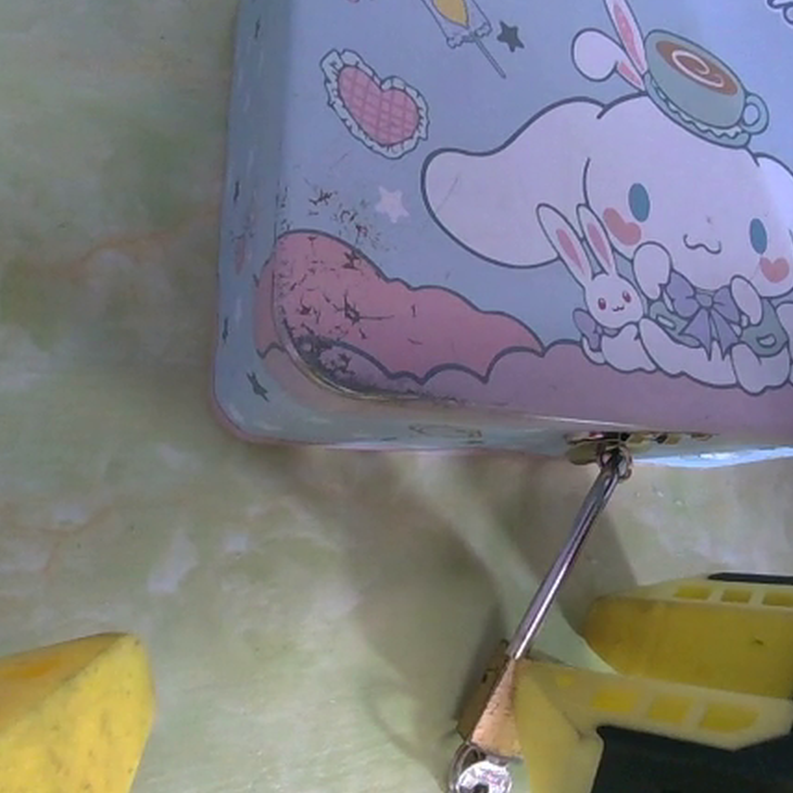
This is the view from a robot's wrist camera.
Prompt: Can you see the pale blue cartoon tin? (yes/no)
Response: Yes

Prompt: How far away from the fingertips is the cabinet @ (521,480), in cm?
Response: Not in this picture

